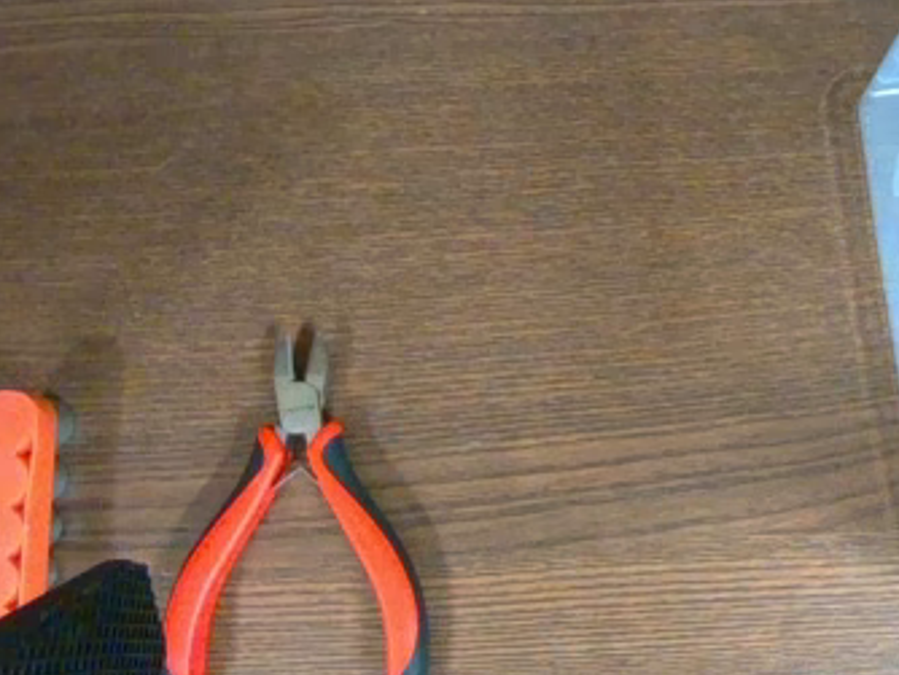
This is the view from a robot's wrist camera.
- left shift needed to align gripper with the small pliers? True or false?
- true
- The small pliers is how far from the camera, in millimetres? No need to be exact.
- 256 mm
